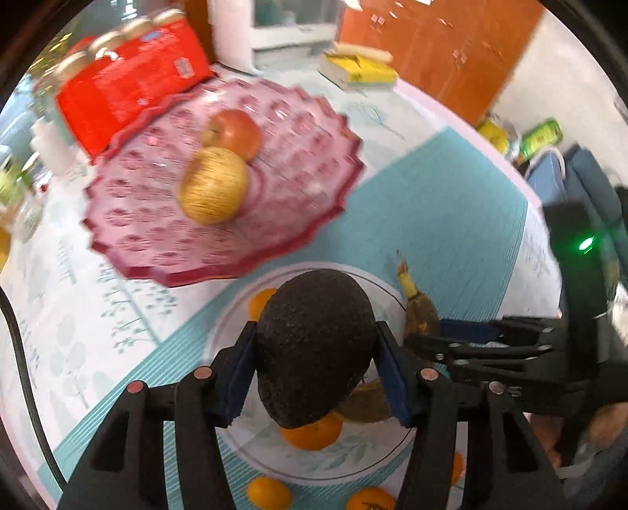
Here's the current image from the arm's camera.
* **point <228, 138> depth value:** 8.2 in
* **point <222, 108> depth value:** 9.7 in
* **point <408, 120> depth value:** 13.7 in
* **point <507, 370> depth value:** 3.2 in
